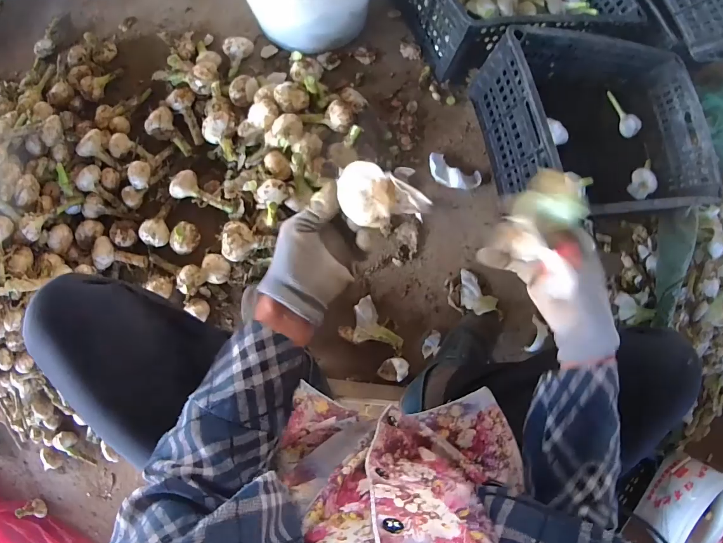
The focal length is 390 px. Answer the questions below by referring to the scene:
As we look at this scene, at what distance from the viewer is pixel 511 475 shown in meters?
0.372

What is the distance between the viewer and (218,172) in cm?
69.0

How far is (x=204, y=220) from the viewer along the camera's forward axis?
69.1 centimetres

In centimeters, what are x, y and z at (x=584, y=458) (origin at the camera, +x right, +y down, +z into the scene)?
(20.8, 15.8, 28.4)

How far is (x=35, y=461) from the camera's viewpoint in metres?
0.717

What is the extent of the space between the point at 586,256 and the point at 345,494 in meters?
0.288

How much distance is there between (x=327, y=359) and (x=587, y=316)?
49.0 centimetres

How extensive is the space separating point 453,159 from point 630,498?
2.379 feet

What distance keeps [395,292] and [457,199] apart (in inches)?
8.20

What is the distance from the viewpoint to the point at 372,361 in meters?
0.705

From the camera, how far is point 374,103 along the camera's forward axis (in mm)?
709

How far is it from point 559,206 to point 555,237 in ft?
0.083

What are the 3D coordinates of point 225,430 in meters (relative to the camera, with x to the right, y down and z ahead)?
(-0.114, 0.134, 0.300)

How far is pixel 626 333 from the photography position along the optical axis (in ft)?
1.256

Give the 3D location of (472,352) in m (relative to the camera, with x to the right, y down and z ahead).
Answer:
(0.186, 0.130, 0.623)

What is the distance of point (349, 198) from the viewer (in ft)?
1.064

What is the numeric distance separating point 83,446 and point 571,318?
97.9 cm

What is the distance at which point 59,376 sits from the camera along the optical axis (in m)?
0.292
